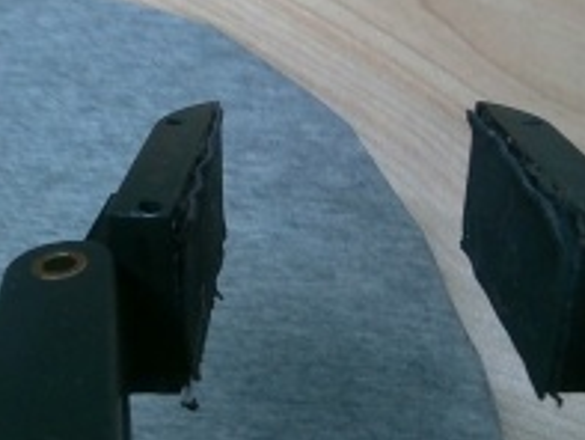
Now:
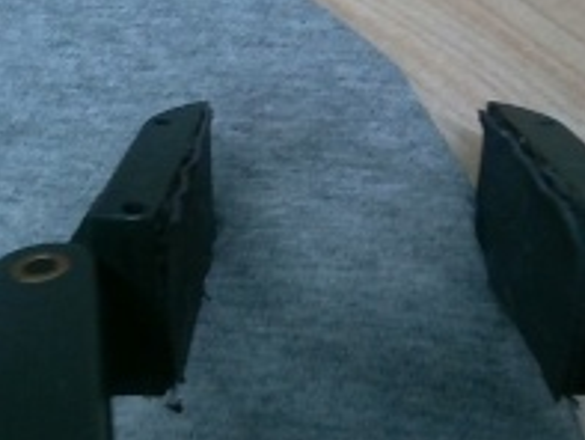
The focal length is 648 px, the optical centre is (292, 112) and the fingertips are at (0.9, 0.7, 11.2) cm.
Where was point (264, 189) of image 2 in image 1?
[247, 219]
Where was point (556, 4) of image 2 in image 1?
[472, 74]
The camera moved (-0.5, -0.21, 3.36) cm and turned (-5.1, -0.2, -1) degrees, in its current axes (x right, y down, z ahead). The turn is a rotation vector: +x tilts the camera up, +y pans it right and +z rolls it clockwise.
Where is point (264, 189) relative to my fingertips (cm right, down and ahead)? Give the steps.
Match in image 1: (247, 219)
Lens distortion: small
With the camera's turn undone = (247, 219) rotated by (5.1, 0.2, 1) degrees = (248, 160)
Parallax in y = 160 − 189 = -29 px
Pixels from centre = 160 − 112 = 48 px
Depth = (focal length × move down − pixels from centre × move ahead) / parallax = (648 × (-0.21) − 48 × 3.36) / (-29) = (-136.08 − 161.28) / (-29) = -297.36 / (-29) = 10.3 cm
Right of the camera = (x − centre x) × depth / focal length = (264 − 292) × 10.3 / 648 = -0.4 cm
Down from the camera = (y − centre y) × depth / focal length = (189 − 112) × 10.3 / 648 = 1.2 cm
Offset = (right, down, depth) − fingertips = (-0.4, 1.2, 10.3) − (0.9, 0.7, 11.2) = (-1.3, 0.5, -0.9) cm
Between the fingers? yes
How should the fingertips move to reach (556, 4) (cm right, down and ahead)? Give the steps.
Match in image 1: (472, 74)
Lens distortion: small
With the camera's turn undone = (472, 74) rotated by (5.1, 0.2, 1) degrees = (477, 19)
Parallax in x = 477 − 556 = -79 px
Pixels from centre = 477 − 292 = 185 px
Depth = (focal length × move right − pixels from centre × move ahead) / parallax = (648 × (-0.5) − 185 × 3.36) / (-79) = (-324 − 621.6) / (-79) = -945.6 / (-79) = 12.0 cm
Right of the camera = (x − centre x) × depth / focal length = (556 − 292) × 12.0 / 648 = 4.9 cm
Down from the camera = (y − centre y) × depth / focal length = (4 − 112) × 12.0 / 648 = -2.0 cm
Offset = (right, down, depth) − fingertips = (4.9, -2.0, 12.0) − (0.9, 0.7, 11.2) = (4.0, -2.7, 0.8) cm
Between the fingers? no
